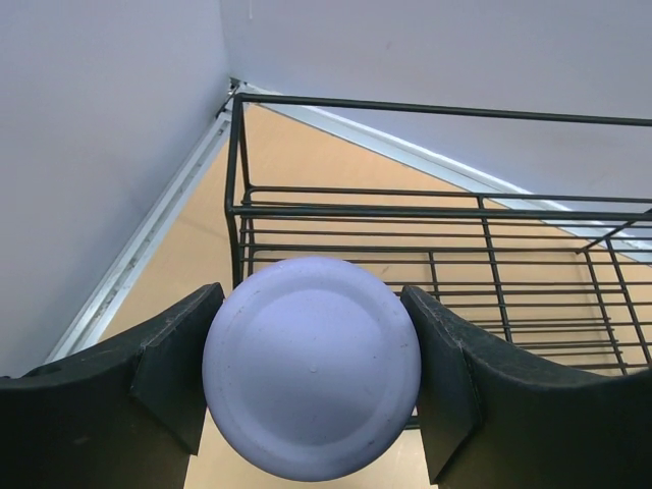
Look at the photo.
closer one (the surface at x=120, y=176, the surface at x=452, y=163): the surface at x=120, y=176
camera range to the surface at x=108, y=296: 17.5 inches
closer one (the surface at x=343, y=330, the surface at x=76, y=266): the surface at x=343, y=330
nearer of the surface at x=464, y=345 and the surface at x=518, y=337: the surface at x=464, y=345
